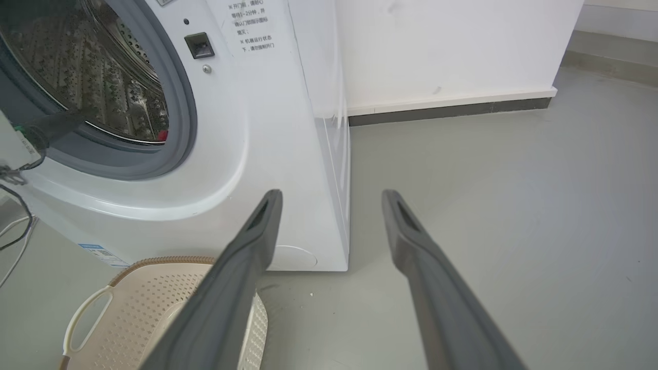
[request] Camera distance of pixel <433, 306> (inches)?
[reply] That's 2.6 inches.
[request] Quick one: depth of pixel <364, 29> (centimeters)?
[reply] The depth is 73.0 centimeters.
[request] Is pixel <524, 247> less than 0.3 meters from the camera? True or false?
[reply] false
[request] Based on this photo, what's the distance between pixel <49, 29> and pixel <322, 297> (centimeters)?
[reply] Estimated: 72.9 centimeters.
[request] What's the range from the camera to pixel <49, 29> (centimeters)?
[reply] 42.7 centimeters or so.
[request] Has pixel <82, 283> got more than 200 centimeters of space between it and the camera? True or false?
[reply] false
